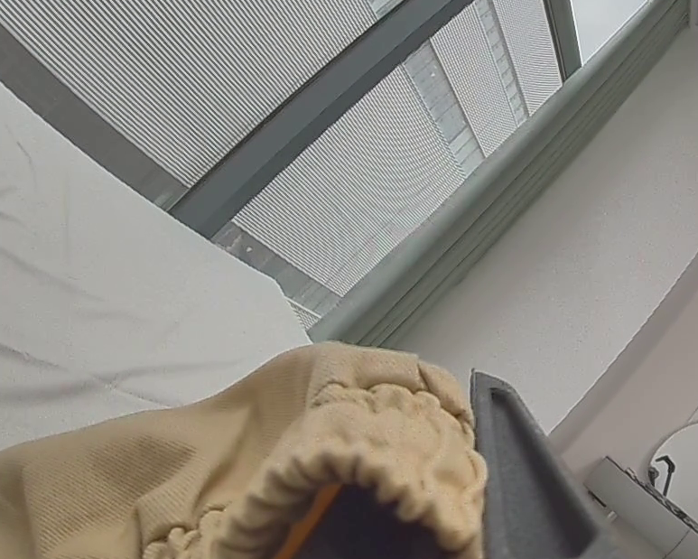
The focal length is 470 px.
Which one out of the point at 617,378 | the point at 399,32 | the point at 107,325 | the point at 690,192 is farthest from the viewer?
the point at 617,378

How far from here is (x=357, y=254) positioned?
186.1 cm

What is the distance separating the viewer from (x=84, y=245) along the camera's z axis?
2.596ft

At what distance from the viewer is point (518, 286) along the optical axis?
1.984m

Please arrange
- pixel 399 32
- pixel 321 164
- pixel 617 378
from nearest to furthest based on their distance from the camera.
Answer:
pixel 399 32 → pixel 321 164 → pixel 617 378

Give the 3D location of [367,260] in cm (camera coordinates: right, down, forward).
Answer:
(7.5, -7.5, 192.4)

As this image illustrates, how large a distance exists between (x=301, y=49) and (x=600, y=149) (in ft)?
5.098

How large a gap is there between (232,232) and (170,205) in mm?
210

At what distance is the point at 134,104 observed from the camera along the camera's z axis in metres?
1.156

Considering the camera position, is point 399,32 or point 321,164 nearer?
point 399,32

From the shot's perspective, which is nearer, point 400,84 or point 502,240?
point 400,84

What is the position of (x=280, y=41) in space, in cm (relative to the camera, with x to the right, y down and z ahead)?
(-22.2, -67.2, 124.1)

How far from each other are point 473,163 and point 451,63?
50.9 centimetres

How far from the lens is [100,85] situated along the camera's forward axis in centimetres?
107.4

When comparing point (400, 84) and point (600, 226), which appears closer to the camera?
point (400, 84)

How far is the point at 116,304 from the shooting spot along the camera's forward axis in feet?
2.480

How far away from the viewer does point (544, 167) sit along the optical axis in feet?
6.392

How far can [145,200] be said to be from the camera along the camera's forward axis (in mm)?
1192

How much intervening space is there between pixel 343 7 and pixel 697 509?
8.777 ft

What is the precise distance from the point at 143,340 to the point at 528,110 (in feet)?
5.845

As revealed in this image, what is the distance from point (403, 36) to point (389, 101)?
0.764ft

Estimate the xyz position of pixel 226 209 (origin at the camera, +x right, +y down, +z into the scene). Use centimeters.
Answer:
(-36.6, -19.6, 138.6)

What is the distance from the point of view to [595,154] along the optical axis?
1992mm
